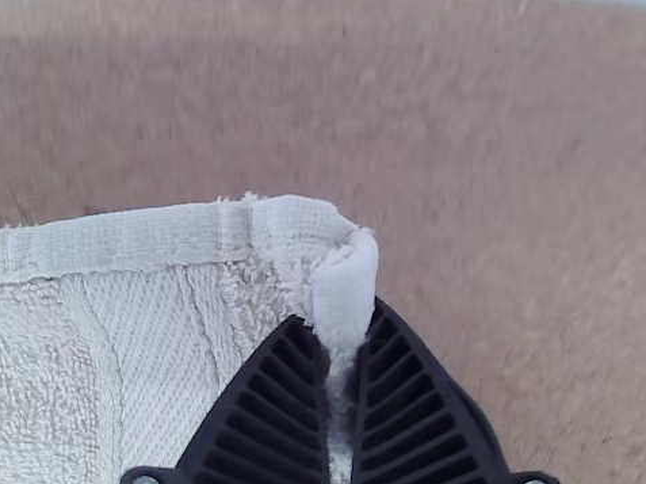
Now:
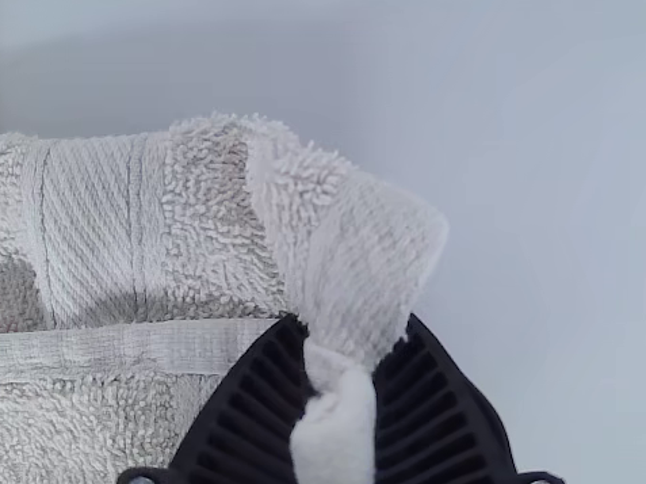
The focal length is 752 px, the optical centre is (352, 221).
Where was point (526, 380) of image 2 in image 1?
out of view
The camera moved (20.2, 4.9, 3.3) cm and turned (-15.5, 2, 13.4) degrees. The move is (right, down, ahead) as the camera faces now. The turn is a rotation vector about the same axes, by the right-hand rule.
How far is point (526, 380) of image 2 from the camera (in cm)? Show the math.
Same point in image 1: out of view, so can't triangulate
Estimated depth ≈ 13.8 cm
